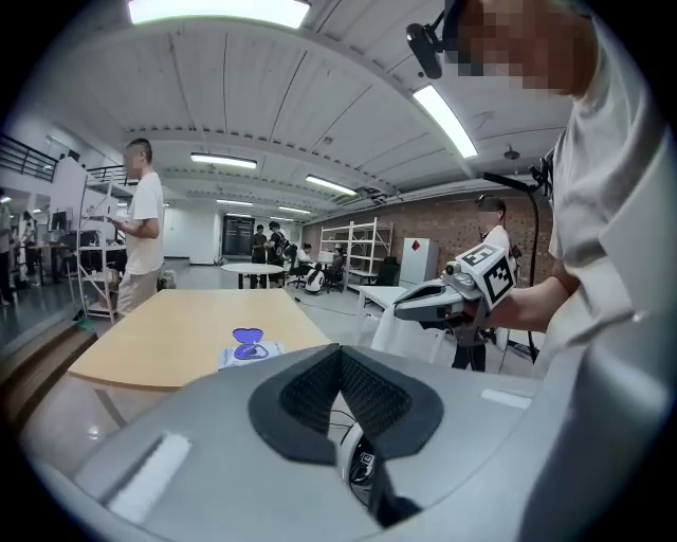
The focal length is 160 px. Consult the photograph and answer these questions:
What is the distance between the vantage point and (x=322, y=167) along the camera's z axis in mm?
2776

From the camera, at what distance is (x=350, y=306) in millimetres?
3374

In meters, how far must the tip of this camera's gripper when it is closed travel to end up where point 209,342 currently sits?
0.681

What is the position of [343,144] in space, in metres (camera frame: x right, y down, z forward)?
(0.103, -2.139, 2.314)

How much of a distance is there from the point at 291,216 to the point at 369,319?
484.0cm

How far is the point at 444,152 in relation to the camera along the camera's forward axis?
2014 millimetres

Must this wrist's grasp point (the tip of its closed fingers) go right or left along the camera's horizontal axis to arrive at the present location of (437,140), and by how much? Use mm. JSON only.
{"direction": "right", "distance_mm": 1503}

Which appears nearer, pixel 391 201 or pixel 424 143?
pixel 424 143

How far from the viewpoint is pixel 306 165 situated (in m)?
3.206

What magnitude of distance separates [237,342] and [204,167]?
4651 millimetres

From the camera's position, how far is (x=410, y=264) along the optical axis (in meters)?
2.919

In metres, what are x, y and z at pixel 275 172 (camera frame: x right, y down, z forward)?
(-1.549, -2.459, 3.504)

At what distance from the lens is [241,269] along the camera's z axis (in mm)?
2181

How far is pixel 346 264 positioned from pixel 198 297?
4.002m

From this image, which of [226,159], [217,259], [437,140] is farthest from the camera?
[217,259]

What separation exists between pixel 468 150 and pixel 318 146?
2323 millimetres

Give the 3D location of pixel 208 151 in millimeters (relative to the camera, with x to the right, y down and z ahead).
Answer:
(-2502, -2302, 2176)

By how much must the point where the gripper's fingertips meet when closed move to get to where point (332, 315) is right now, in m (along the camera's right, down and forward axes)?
(-0.091, 0.785, 2.707)

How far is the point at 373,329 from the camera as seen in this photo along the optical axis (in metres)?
2.374

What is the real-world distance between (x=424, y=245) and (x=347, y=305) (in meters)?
1.994

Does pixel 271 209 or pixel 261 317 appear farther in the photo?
pixel 271 209

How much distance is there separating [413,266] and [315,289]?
2316mm

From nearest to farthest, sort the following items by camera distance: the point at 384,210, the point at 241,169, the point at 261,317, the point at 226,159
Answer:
1. the point at 261,317
2. the point at 226,159
3. the point at 241,169
4. the point at 384,210

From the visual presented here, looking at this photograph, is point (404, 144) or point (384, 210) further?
point (384, 210)

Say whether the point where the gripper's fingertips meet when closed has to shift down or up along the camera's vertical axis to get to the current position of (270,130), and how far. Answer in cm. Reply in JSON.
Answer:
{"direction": "up", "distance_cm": 224.6}

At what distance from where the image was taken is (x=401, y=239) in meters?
3.866

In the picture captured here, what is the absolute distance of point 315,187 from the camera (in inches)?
178.35
